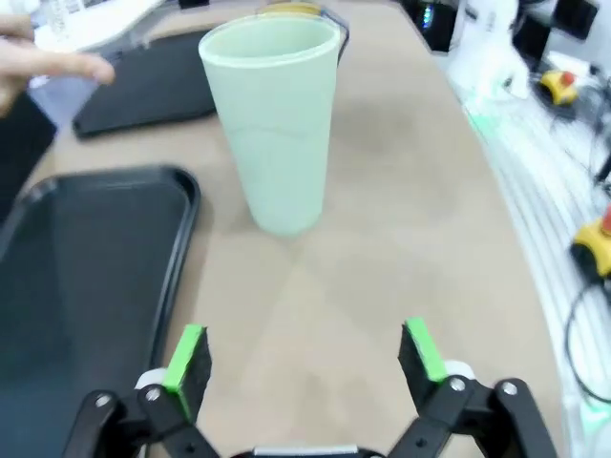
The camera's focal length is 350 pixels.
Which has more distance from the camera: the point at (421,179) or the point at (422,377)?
The point at (421,179)
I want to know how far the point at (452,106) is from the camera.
0.419 metres
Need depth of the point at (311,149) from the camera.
0.227 metres
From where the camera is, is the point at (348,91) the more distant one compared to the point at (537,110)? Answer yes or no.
No
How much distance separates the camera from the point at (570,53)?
2.103 metres
